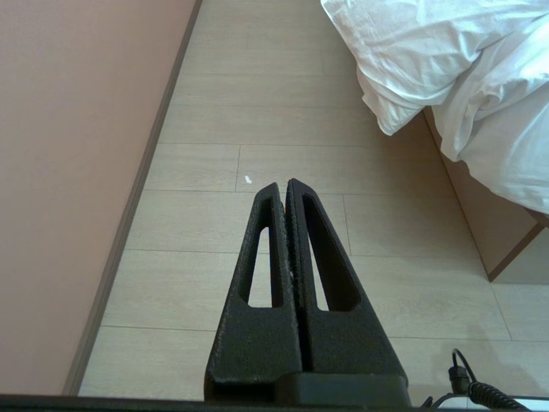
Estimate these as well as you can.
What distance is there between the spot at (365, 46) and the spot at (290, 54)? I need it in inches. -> 35.1 inches.
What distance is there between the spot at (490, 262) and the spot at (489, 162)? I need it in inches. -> 14.0 inches.
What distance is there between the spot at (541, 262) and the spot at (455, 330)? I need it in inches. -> 8.8 inches.
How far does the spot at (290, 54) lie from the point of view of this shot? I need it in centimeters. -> 149.8 centimeters.
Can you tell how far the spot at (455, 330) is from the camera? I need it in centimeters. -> 79.9 centimeters.
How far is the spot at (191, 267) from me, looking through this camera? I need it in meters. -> 0.874 meters.
